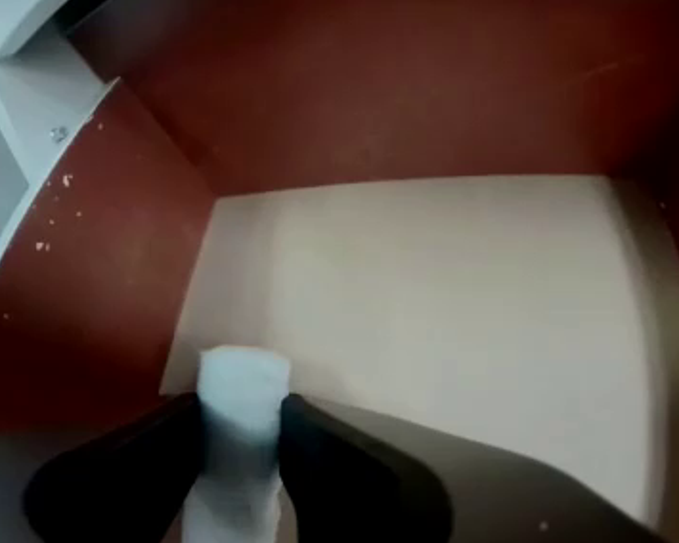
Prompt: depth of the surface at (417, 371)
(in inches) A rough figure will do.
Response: 6 in

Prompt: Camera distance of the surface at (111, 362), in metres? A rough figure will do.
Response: 0.11 m

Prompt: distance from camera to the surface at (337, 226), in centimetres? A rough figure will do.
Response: 18 cm

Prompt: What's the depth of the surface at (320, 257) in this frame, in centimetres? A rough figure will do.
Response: 17 cm

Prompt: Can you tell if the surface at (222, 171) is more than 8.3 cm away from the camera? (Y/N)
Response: Y

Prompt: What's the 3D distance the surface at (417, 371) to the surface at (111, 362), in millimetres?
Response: 151 mm

